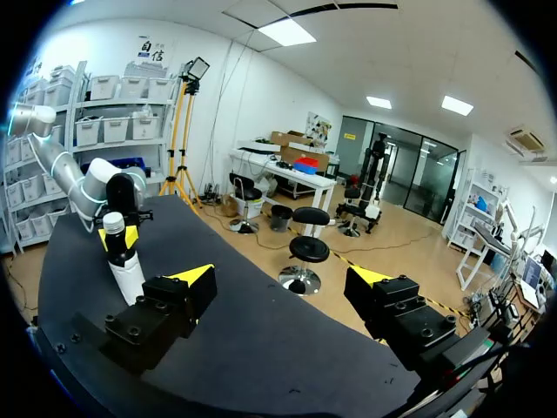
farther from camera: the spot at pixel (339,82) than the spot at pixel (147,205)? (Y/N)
Y
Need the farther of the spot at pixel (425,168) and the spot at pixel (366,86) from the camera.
spot at pixel (425,168)
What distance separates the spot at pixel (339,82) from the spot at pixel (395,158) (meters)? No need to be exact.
2.6
